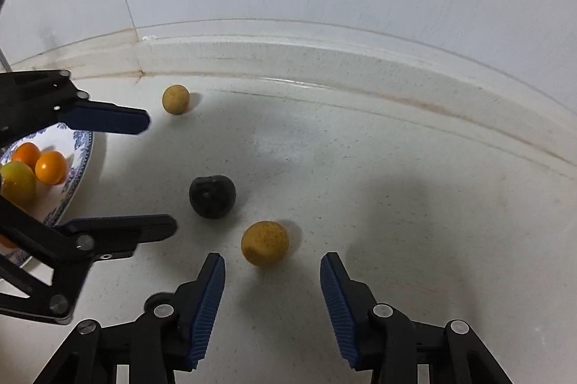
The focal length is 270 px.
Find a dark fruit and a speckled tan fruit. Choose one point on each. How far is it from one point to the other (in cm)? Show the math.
Dark fruit: at (213, 194), depth ≈ 15.9 cm
Speckled tan fruit: at (264, 242), depth ≈ 14.1 cm
Difference in the image plane ≈ 3.9 cm
Depth difference = 15.9 - 14.1 = 1.8 cm
Distance = √(difference in the image plane² + depth difference²) = √(3.9² + 1.8²) = 4.3 cm
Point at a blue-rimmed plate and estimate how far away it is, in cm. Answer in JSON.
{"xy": [52, 200], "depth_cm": 18.4}
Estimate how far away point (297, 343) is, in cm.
12.7
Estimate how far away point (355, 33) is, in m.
0.210
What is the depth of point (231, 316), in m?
0.138
